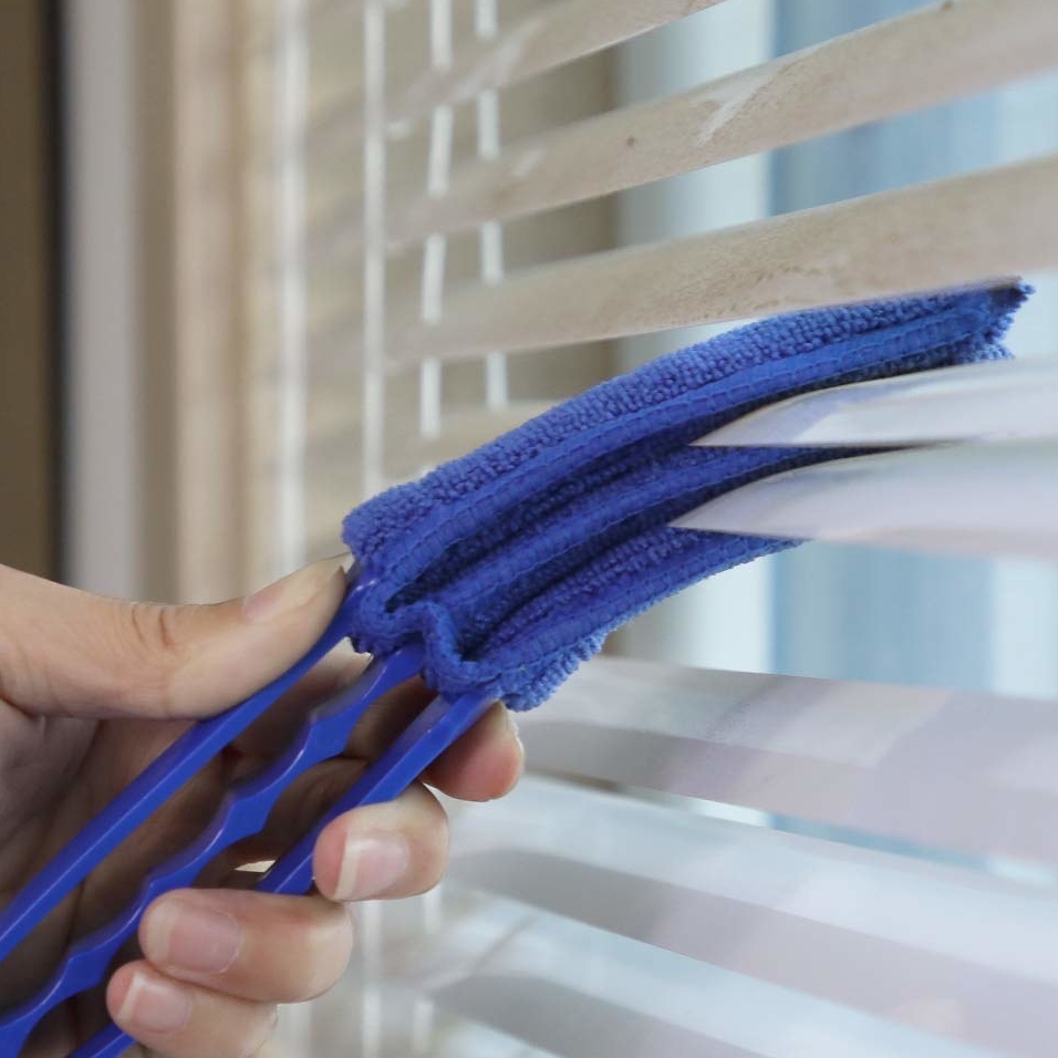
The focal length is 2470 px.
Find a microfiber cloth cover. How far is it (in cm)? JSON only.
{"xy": [618, 493], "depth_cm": 37.1}
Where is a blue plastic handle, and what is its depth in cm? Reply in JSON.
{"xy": [83, 960], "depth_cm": 40.3}
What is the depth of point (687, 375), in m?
0.363
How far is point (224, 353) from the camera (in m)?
0.564
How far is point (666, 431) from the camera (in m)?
0.369
